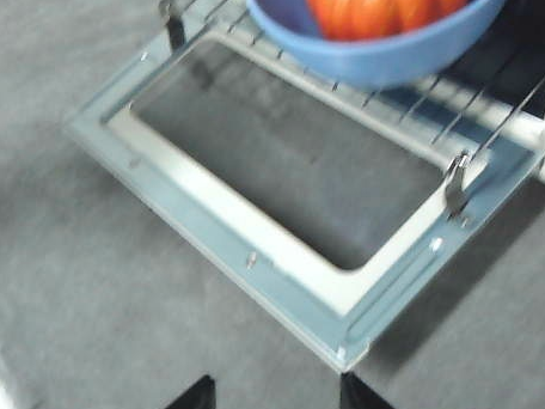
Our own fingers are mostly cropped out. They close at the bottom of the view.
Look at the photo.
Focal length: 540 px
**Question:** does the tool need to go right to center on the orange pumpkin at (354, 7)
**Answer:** Yes.

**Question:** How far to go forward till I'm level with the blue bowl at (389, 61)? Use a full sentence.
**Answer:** To be level with the blue bowl at (389, 61), the gripper must still advance 16.1 cm.

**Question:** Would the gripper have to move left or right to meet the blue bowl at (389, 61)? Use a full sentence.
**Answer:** Horizontally, the blue bowl at (389, 61) is offset from the gripper to the right.

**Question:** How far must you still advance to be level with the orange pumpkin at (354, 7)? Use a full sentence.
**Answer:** In the pointing direction, the distance still to close between the jaws and the orange pumpkin at (354, 7) is 19.7 cm.

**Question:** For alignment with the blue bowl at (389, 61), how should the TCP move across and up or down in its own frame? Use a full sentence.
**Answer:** The gripper should go 5.2 cm to the right and 6.8 cm up.

